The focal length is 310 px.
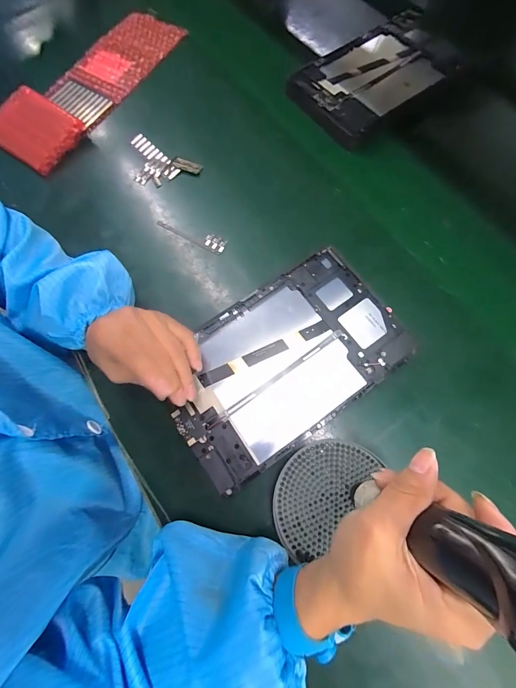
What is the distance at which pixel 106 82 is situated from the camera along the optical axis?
1.574 ft

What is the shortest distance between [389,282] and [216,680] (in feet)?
1.178

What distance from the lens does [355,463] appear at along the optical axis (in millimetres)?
302

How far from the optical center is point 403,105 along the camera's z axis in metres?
0.406

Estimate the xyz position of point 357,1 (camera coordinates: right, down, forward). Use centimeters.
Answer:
(17.6, -60.5, 52.1)

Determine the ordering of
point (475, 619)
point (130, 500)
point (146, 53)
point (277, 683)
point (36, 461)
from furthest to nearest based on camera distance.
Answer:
point (146, 53), point (130, 500), point (36, 461), point (277, 683), point (475, 619)

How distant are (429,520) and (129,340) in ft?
0.769

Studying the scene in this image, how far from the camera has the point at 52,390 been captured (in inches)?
13.01

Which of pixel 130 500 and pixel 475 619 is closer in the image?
pixel 475 619

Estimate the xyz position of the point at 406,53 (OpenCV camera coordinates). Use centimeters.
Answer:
(21.8, -42.7, 43.5)

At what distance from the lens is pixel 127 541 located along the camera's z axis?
425 mm

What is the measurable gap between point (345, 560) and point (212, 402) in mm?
173

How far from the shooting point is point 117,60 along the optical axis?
486 mm

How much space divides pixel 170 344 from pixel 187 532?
6.58 inches

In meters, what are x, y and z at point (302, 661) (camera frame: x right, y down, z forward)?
(0.029, 0.208, 0.214)

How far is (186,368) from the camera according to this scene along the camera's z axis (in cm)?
28.5

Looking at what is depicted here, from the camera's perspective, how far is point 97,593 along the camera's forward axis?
27.9 centimetres

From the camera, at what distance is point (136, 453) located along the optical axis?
0.334 meters

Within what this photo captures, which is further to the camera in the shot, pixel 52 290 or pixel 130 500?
pixel 130 500

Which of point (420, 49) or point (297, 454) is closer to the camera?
point (297, 454)

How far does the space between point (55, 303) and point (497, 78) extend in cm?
66.7

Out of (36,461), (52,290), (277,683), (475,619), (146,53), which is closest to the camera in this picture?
(475,619)

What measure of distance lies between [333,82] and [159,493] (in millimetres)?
568
